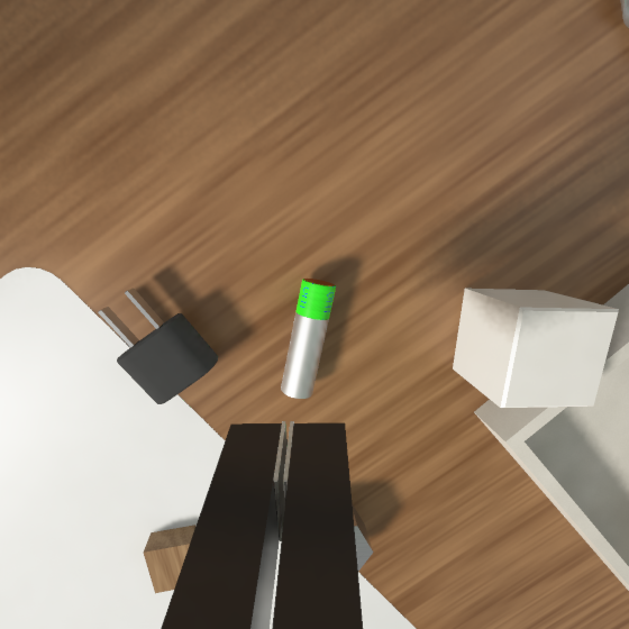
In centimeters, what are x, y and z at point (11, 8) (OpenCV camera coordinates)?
(-10.1, -10.2, 11.9)

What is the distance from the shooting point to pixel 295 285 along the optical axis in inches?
6.06

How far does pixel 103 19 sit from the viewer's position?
12.3 centimetres

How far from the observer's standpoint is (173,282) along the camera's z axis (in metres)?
0.15

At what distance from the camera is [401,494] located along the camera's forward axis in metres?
0.19

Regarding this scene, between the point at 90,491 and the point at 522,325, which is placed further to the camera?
the point at 90,491

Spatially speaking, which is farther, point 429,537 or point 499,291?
point 429,537

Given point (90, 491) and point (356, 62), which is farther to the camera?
point (90, 491)

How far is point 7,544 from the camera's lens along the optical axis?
0.554 ft

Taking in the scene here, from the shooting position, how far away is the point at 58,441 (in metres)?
0.16

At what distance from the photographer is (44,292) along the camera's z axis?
143 millimetres

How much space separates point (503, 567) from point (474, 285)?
0.569ft

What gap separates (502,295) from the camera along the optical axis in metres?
0.15

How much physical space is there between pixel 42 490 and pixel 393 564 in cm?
18.3

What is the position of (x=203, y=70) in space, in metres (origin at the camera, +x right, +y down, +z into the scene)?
(-0.040, -0.089, 0.130)

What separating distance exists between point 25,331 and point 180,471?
9.0 centimetres

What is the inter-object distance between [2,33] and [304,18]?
4.06 inches
